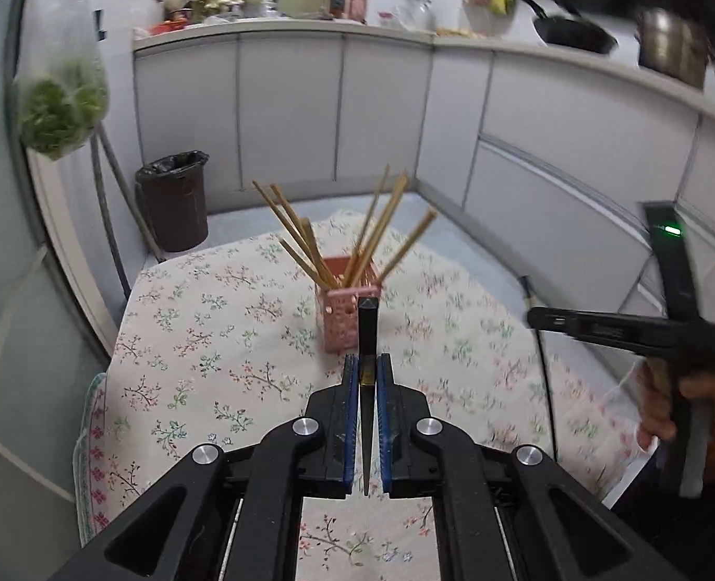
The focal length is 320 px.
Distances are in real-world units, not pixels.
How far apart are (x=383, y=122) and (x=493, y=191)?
566mm

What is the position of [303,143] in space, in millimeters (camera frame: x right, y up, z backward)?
(-220, 588, -1185)

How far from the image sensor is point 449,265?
57.8 centimetres

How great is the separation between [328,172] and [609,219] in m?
1.079

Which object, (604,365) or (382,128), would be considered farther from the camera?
(382,128)

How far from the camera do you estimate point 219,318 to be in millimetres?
433

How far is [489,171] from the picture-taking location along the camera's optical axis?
100.8 cm

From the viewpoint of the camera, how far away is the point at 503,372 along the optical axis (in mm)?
391

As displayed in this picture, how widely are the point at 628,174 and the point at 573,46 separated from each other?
1.962 feet

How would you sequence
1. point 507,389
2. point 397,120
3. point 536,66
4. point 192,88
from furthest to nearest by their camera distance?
point 397,120 → point 192,88 → point 536,66 → point 507,389

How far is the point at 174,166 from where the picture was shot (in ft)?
3.223

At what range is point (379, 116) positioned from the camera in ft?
3.957

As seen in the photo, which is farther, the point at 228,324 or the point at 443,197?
the point at 443,197

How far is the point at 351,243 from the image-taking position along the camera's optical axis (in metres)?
0.594

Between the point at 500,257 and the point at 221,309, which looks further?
the point at 500,257

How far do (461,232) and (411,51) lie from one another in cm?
80.8

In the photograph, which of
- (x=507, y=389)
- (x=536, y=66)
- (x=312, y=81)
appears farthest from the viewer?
(x=312, y=81)

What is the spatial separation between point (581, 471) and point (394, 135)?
4.482 ft

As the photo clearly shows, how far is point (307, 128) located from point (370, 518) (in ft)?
4.124

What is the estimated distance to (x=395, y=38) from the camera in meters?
0.993

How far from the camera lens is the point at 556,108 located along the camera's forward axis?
0.665 meters

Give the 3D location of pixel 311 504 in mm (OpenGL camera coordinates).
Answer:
(-46, -206, -258)

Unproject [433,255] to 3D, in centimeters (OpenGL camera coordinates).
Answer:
(14.7, 6.8, -60.6)
